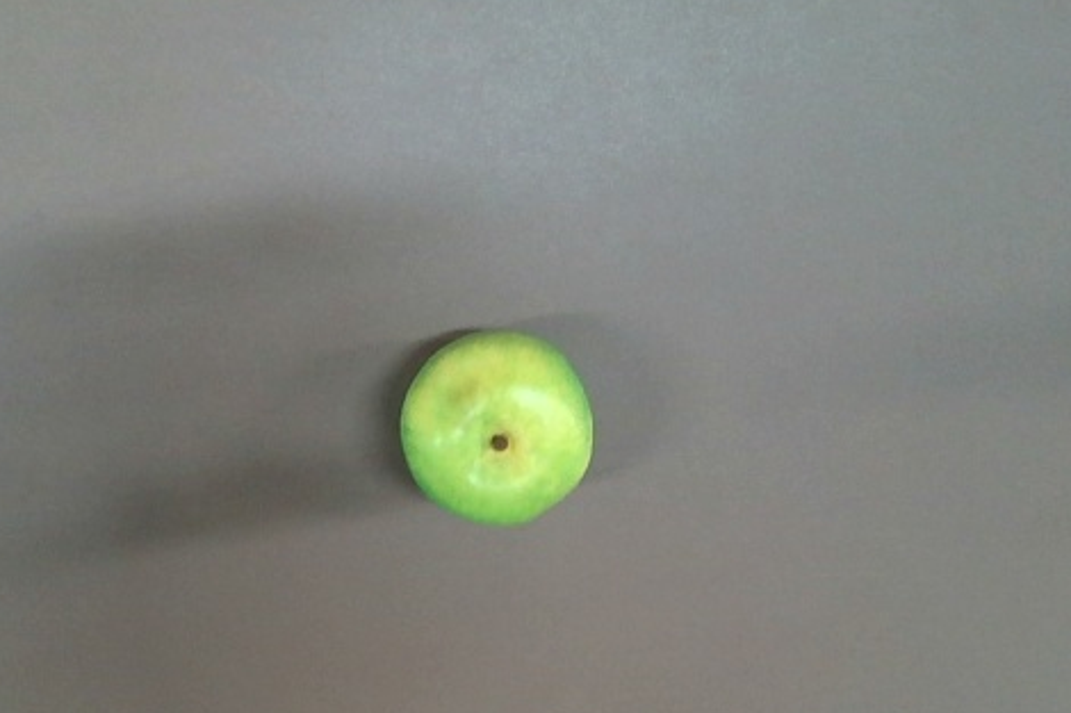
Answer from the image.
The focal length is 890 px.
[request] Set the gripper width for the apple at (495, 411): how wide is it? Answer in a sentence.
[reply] The real-world width of the apple at (495, 411) is close to 7.7 centimetres.
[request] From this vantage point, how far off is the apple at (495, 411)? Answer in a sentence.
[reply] Relative to the camera, the apple at (495, 411) sits at a depth of 35.3 centimetres.
